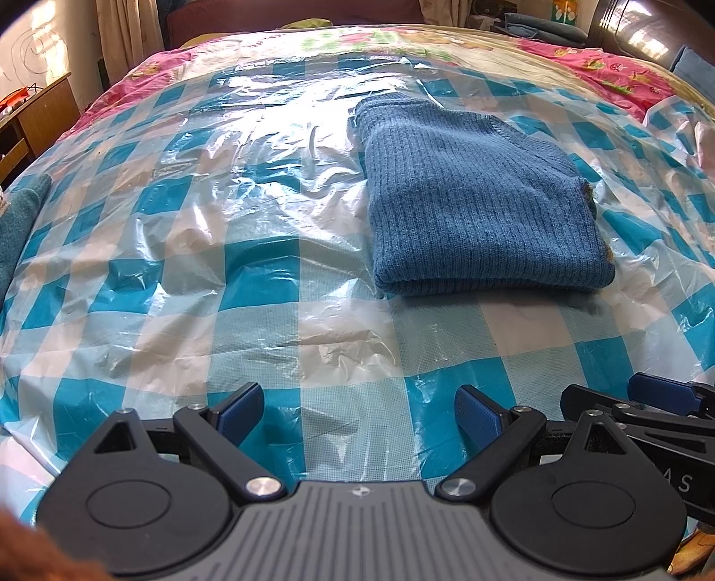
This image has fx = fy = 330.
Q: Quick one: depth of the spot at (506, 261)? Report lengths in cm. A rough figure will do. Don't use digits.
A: Seventeen centimetres.
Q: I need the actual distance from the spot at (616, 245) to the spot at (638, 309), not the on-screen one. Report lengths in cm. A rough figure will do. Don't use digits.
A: Six centimetres.
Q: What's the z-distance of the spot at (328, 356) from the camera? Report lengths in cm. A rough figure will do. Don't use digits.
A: Eighteen centimetres.
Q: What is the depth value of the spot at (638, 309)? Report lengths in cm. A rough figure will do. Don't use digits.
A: Nineteen centimetres.
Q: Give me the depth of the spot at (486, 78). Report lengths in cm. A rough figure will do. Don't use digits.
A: Forty-eight centimetres.
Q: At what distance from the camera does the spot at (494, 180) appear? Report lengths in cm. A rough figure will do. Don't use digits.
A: Twenty centimetres.
